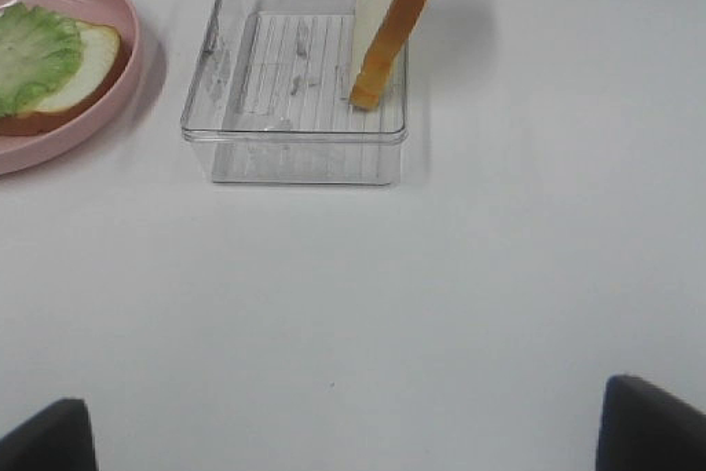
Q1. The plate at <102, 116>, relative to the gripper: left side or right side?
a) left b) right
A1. a

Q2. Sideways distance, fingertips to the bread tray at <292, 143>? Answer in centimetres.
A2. 1.8 centimetres left.

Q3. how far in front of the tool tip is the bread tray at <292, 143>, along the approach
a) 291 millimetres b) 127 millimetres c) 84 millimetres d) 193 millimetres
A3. a

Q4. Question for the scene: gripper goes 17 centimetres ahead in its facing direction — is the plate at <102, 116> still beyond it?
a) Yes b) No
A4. a

